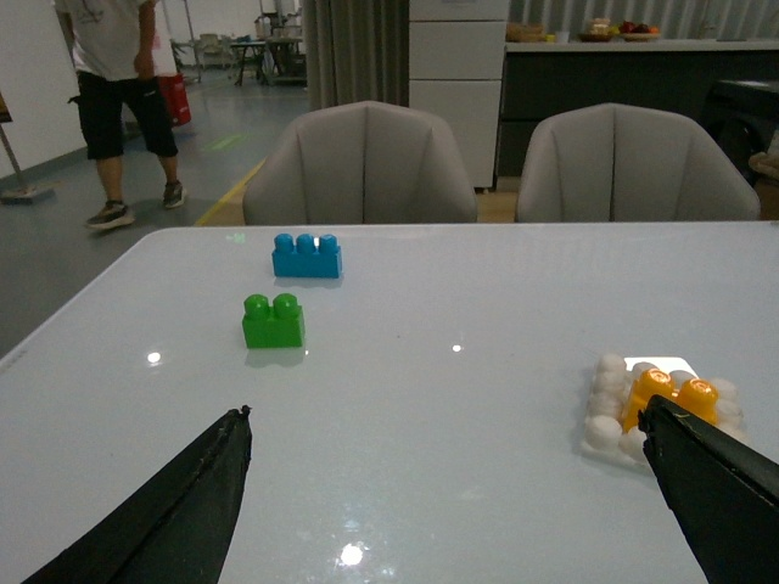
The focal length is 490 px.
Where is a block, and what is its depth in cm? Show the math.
Location: (304, 260)
Endpoints: (273, 256), (340, 256)
Span in pixels = 340 - 273 = 67 px
Actual span: about 9.6 cm
Depth = focal length * actual span / span in pixels = 490 * 9.6 / 67 = 70.2 cm
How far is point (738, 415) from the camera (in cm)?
41.3
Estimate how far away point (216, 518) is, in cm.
8.4
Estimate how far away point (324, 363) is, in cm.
53.8
